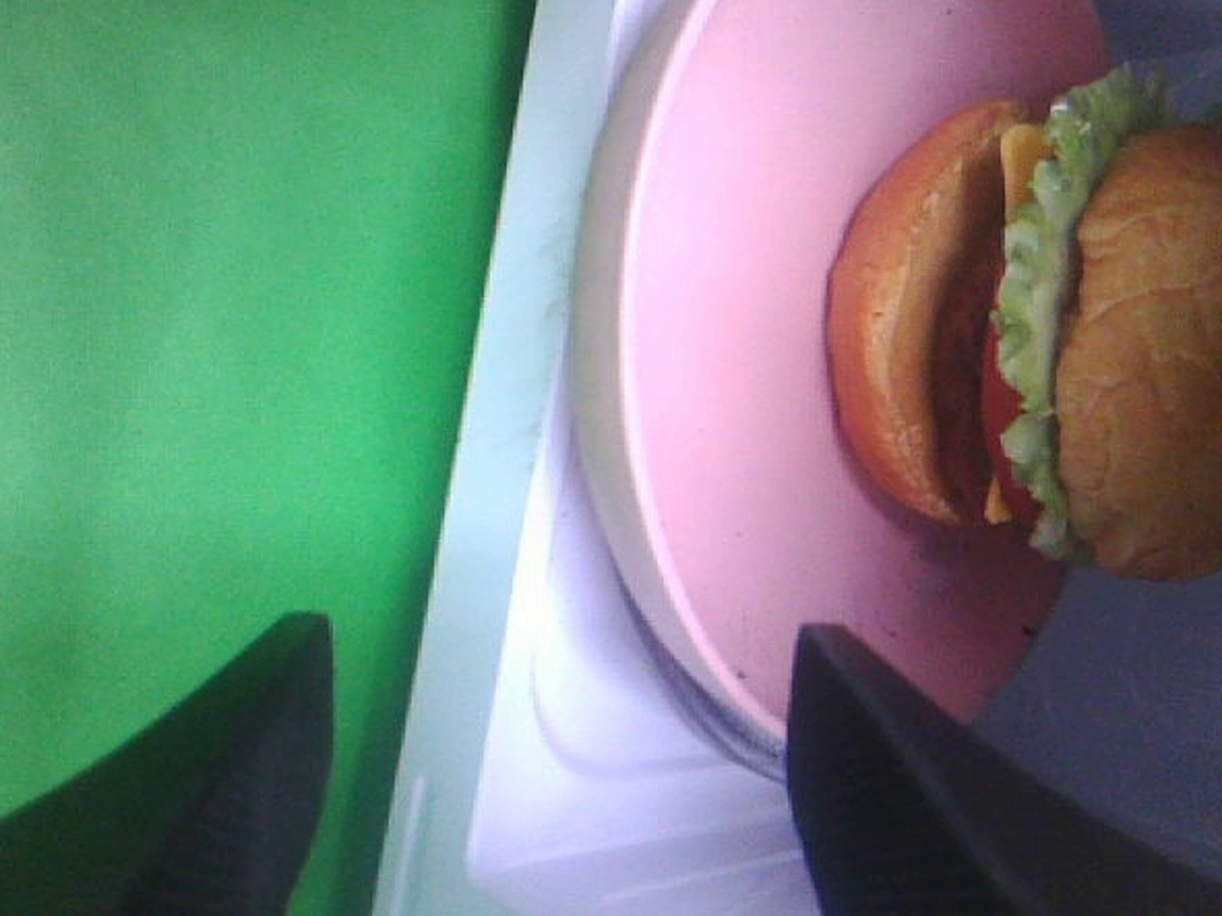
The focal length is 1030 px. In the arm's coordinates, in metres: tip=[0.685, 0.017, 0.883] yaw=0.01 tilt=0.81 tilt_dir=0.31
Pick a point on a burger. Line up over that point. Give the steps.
Burger: at (1032, 286)
Spot straight below the gripper: (148, 521)
Error right in the image ~ 0.128 m
Error up in the image ~ 0.047 m
Image right, in the arm's axes = (cos(yaw), sin(yaw)) = (cos(0.01), sin(0.01)) = (1.000, 0.010)
Image up, in the arm's axes = (-sin(yaw), cos(yaw)) = (-0.010, 1.000)
Move = error right * image right + error up * image up = 0.128 * (1.000, 0.010) + 0.047 * (-0.010, 1.000) = (0.128, 0.048) m
Goal = tip + move = (0.685, 0.017) + (0.128, 0.048) = (0.813, 0.065) m
Length of the move = sqrt(0.128**2 + 0.048**2) = 0.137 m
Already lined up (within 0.02 m)? 0.137 >= 0.02, so no
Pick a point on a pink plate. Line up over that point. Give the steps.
Pink plate: at (784, 79)
Spot straight below the gripper: (148, 521)
Error right in the image ~ 0.118 m
Error up in the image ~ 0.090 m
Image right, in the arm's axes = (cos(yaw), sin(yaw)) = (cos(0.01), sin(0.01)) = (1.000, 0.010)
Image up, in the arm's axes = (-sin(yaw), cos(yaw)) = (-0.010, 1.000)
Move = error right * image right + error up * image up = 0.118 * (1.000, 0.010) + 0.090 * (-0.010, 1.000) = (0.117, 0.091) m
Goal = tip + move = (0.685, 0.017) + (0.117, 0.091) = (0.802, 0.108) m
Length of the move = sqrt(0.117**2 + 0.091**2) = 0.148 m
Already lined up (within 0.02 m)? 0.148 >= 0.02, so no
